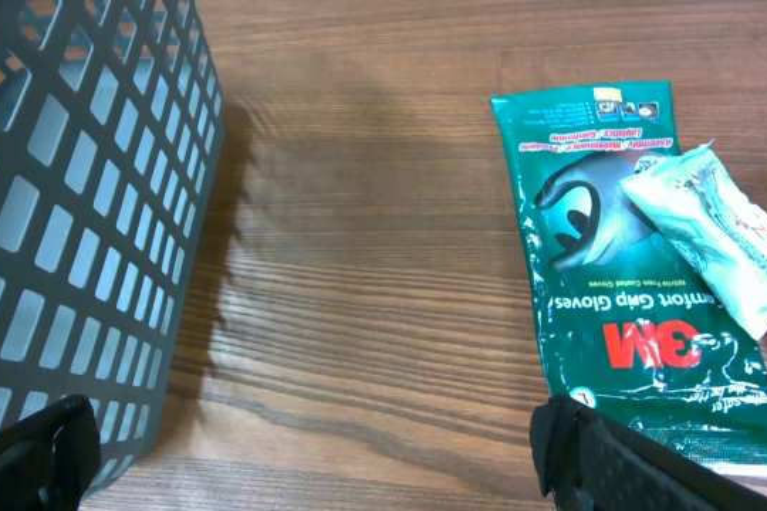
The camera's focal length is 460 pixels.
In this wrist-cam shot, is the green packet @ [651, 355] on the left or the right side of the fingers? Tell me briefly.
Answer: The green packet @ [651, 355] is positioned to the gripper's right.
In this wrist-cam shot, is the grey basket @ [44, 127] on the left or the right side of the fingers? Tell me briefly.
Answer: The grey basket @ [44, 127] is positioned to the gripper's left.
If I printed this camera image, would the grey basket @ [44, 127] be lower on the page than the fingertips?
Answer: No.
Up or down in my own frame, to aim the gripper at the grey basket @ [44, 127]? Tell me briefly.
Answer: Move the gripper up.
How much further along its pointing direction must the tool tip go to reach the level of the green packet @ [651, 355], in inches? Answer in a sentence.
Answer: In the pointing direction, the distance still to close between the jaws and the green packet @ [651, 355] is 6.7 in.
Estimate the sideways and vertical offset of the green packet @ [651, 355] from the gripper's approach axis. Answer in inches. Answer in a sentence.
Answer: Move the gripper 8.5 in to the right and 4.7 in down.
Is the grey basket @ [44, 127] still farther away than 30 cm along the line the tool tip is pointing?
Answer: No
